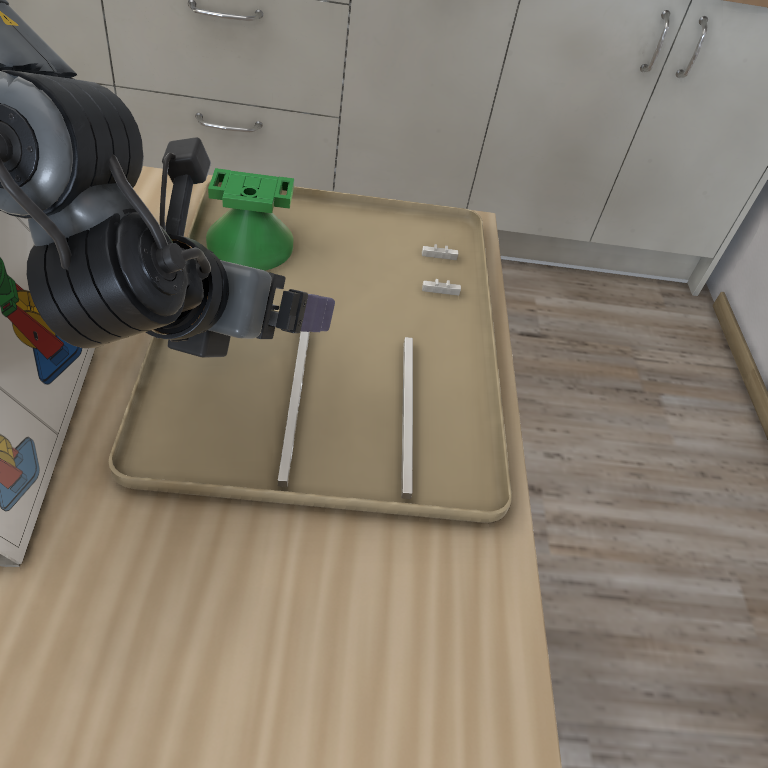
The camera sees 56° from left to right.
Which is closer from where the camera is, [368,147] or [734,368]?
[368,147]

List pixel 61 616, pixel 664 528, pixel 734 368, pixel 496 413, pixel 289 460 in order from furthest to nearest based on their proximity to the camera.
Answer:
pixel 734 368 > pixel 664 528 > pixel 496 413 > pixel 289 460 > pixel 61 616

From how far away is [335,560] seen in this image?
541 mm

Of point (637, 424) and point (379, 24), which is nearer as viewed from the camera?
point (379, 24)

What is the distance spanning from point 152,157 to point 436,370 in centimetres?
164.1

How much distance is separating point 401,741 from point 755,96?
1925 mm

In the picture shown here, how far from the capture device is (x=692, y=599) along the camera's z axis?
5.191ft

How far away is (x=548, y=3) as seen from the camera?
1.69 m

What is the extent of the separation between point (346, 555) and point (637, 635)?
1.18 metres

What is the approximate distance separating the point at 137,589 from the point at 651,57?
5.879 ft

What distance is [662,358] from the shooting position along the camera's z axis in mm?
2103

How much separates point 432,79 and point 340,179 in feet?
1.26

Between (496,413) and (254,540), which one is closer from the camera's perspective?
(254,540)

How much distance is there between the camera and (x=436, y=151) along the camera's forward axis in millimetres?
1981

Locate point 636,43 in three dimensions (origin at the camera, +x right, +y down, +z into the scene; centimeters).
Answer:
(61.6, -83.1, 175.0)

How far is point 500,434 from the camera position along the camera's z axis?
2.064 ft

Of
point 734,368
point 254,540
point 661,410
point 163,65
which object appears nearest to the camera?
point 254,540

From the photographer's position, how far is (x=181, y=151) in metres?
0.48

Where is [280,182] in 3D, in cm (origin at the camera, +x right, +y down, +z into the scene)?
(-10.7, -20.9, 74.2)

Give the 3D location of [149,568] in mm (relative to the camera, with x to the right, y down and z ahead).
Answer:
(-169, 133, 518)

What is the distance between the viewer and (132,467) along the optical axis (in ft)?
1.86

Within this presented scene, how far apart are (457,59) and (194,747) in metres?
1.73

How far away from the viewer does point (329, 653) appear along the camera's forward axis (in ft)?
1.62
